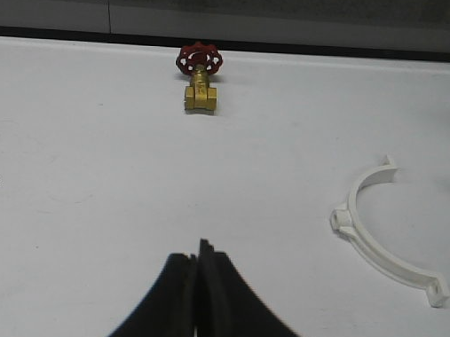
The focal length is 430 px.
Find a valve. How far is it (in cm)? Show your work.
Location: (200, 59)
Endpoints: (197, 109), (199, 41)
Span in the image = sqrt((199 - 197)^2 + (109 - 41)^2) = 68 px
True span: about 7.7 cm
Distance = focal length * true span / span in the image = 430 * 7.7 / 68 = 48.7 cm
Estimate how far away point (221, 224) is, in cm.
38.3
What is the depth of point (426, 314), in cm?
34.4
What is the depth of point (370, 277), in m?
0.36
